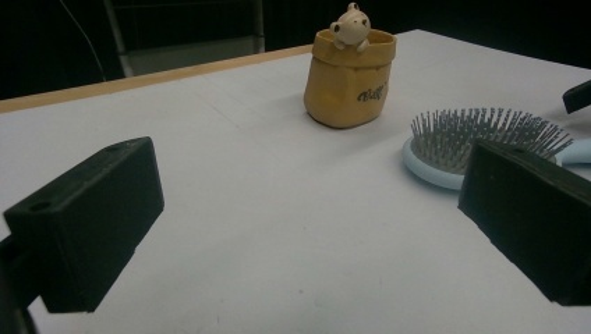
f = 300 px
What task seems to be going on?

Possibly reaching for a tabletop object

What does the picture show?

An open gripper over a white table that holds a yellow sack-like pot and a light blue hairbrush.

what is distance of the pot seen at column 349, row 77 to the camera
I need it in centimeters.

around 26.3 centimetres

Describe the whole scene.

A yellow sack-shaped pot with a small animal figure at its rim stands on a white table, with a light blue hairbrush lying nearby, bristles up. Two dark gripper fingers reach in from the left and right, with nothing held between them. The background is dark.

